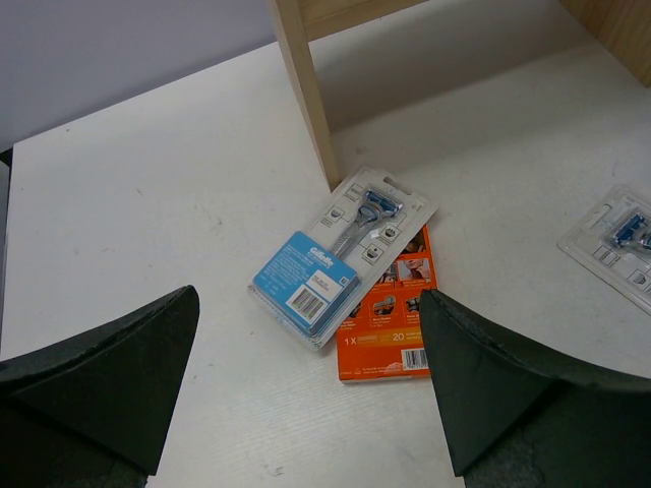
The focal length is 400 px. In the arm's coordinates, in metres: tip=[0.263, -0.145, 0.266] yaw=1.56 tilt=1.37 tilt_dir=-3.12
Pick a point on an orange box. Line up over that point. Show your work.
Orange box: pixel (378, 338)
Where the gripper would land: (365, 392)
Error right in the picture ≈ 0.016 m
Error up in the picture ≈ 0.043 m
Picture right, in the arm's axes = (cos(yaw), sin(yaw)) = (cos(1.56), sin(1.56)) = (0.011, 1.000)
Picture up, in the arm's axes = (-sin(yaw), cos(yaw)) = (-1.000, 0.011)
Move = error right × picture right + error up × picture up = 0.016 × (0.011, 1.000) + 0.043 × (-1.000, 0.011) = (-0.043, 0.016) m
Goal = tip + move = (0.263, -0.145) + (-0.043, 0.016) = (0.220, -0.129) m
Distance to move = √((-0.043)² + 0.016²) = 0.046 m
Lined up before the move (within 0.02 m)? 0.046 ≥ 0.02, so no
